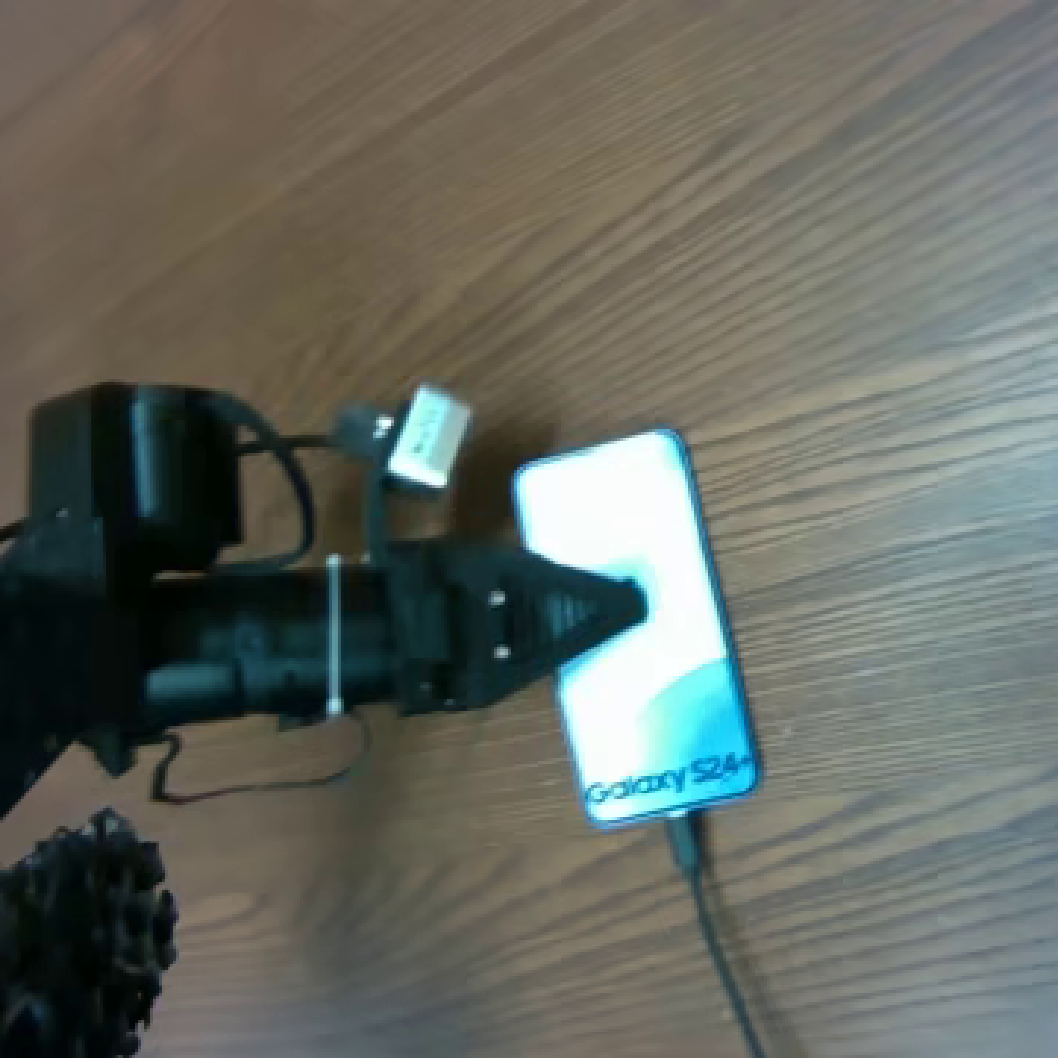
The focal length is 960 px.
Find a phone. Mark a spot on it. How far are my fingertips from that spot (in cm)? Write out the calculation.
Where the fingertips would meet: pixel (645, 874), depth ~ 9.5 cm
Phone: pixel (650, 700), depth ~ 40.9 cm
Forward = object depth - fingertip depth = 40.9 - 9.5 = 31.4 cm
Right of the fingertips ~ 0.2 cm
Down from the fingertips ~ 4.1 cm
Straight-line distance = sqrt(forward**2 + right**2 + down**2) = sqrt(31.4**2 + 0.2**2 + 4.1**2) = 31.7 cm
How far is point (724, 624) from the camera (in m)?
0.403
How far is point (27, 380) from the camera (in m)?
0.636
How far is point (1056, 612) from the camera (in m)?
0.351
